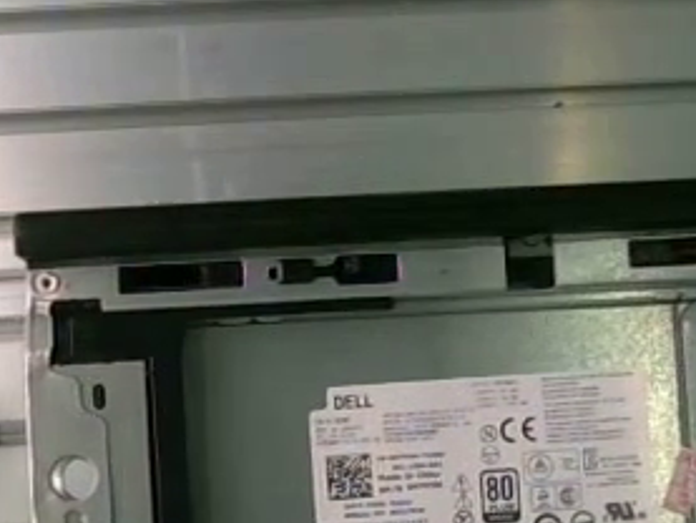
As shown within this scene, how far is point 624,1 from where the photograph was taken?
420 millimetres

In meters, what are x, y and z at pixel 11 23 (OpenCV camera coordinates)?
(-0.131, -0.092, 0.383)

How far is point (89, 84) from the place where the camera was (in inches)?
15.14

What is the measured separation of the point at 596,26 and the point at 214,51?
0.496ft

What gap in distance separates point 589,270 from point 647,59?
218 mm

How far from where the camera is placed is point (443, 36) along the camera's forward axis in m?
0.41

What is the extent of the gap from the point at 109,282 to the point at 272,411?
46mm

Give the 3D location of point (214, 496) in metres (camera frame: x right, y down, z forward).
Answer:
(-0.030, 0.052, 0.215)

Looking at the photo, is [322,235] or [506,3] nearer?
[322,235]

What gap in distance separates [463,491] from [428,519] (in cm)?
1.0

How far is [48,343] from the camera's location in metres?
0.20

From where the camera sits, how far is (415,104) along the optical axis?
40.2 cm

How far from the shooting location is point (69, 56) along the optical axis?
38.5 cm

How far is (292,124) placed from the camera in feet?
1.29

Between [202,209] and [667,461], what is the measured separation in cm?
11.9

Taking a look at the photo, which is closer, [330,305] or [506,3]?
[330,305]

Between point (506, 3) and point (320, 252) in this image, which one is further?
point (506, 3)

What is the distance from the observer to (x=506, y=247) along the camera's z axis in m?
0.22

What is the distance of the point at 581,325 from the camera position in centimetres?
23.3

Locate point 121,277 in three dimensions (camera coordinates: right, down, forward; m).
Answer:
(-0.049, 0.003, 0.210)

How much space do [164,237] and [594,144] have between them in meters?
0.24
